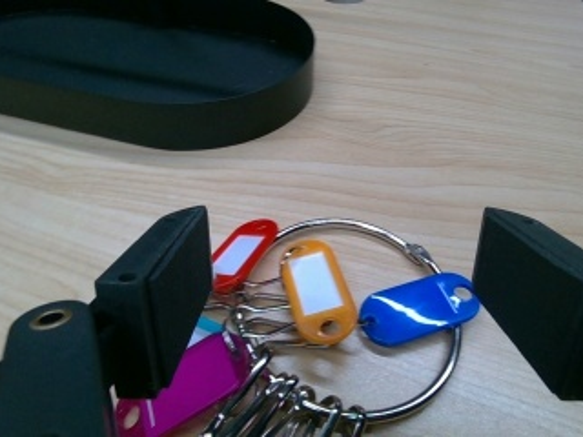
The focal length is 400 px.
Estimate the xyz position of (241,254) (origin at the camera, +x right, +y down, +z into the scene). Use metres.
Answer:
(-0.020, 0.014, 0.163)

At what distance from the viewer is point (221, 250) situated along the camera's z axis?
169mm

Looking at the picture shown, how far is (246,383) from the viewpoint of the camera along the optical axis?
125 mm

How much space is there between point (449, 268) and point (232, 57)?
222mm

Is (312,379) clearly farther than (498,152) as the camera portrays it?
No

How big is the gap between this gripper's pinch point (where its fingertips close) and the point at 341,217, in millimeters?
81

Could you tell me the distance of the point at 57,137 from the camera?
0.765 feet

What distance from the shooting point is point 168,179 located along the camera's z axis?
8.26 inches

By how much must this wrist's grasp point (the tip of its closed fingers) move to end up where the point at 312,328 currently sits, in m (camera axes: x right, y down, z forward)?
(-0.007, 0.031, 0.023)

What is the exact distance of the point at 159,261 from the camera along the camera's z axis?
0.075 metres

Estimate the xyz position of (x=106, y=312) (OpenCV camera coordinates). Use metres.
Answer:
(-0.032, 0.016, 0.069)

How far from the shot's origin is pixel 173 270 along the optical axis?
7.9cm

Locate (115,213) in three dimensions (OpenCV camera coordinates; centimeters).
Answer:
(-8.4, -0.2, 19.3)

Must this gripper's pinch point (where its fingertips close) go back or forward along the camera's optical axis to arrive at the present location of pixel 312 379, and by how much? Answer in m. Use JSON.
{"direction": "forward", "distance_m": 0.027}

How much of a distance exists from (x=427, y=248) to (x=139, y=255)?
13.6 cm

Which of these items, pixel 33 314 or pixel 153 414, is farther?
pixel 153 414

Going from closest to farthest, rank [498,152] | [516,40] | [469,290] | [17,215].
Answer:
[469,290]
[17,215]
[498,152]
[516,40]

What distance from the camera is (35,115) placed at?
0.783 ft

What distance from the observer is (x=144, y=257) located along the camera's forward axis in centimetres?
7.6

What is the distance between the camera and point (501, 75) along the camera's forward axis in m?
0.289

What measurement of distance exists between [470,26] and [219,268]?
1.099 feet

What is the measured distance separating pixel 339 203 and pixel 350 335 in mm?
71

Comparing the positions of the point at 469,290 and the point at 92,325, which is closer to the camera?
the point at 92,325

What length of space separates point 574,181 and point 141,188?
23.2 centimetres

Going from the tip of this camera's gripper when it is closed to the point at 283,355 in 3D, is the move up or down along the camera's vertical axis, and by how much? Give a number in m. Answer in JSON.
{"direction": "down", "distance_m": 0.044}

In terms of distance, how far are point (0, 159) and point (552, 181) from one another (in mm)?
300

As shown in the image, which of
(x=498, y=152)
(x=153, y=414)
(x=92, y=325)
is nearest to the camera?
(x=92, y=325)
